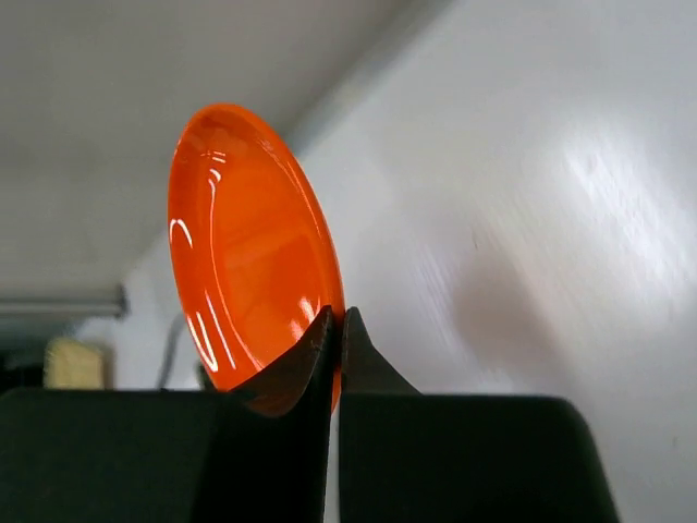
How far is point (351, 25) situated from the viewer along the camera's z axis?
0.38 m

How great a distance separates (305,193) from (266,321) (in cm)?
7.6

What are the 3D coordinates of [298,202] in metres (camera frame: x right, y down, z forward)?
(-0.023, -0.021, 0.163)

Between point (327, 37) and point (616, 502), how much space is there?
0.41m

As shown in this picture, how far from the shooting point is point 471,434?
0.104 ft

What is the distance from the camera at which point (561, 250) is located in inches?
10.63

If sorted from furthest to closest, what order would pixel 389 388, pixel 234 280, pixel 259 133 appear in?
1. pixel 234 280
2. pixel 259 133
3. pixel 389 388

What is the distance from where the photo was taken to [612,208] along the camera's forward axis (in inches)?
9.95

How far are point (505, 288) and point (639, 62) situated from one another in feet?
0.51

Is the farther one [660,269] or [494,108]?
[494,108]

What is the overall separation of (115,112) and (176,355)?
302 millimetres

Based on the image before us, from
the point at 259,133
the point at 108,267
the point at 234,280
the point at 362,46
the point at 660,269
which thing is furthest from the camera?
the point at 108,267

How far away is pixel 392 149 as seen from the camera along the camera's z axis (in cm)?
35.9

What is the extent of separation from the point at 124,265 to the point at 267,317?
1.732ft

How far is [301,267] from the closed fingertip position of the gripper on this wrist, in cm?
3.4

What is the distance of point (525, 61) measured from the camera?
0.957ft

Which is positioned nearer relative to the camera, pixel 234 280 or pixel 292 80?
pixel 234 280

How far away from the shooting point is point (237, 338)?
0.22 metres

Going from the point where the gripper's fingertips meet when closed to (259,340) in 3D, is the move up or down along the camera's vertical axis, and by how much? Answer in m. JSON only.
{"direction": "down", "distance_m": 0.020}

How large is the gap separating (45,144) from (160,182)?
0.12 meters

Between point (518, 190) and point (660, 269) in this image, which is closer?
point (660, 269)

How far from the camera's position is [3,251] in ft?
1.67

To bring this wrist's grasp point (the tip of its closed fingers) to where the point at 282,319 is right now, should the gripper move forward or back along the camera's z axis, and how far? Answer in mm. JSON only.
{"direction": "forward", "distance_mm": 40}

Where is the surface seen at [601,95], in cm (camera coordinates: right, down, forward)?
(15.0, -10.0, 26.0)

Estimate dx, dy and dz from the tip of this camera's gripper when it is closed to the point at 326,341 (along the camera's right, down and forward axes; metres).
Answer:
(-0.002, 0.002, -0.041)

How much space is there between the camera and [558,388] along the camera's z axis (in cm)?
26.5

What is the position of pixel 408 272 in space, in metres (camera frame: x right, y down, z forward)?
(0.040, 0.012, 0.341)
